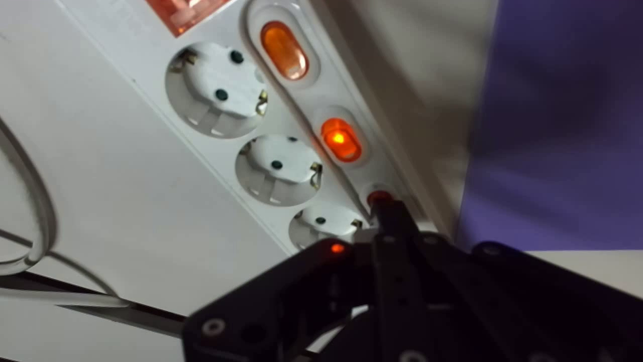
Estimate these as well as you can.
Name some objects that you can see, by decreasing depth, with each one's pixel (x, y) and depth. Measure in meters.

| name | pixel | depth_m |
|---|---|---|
| white cable | [39, 198] | 0.230 |
| purple sheet | [556, 160] | 0.194 |
| white power strip | [256, 129] | 0.155 |

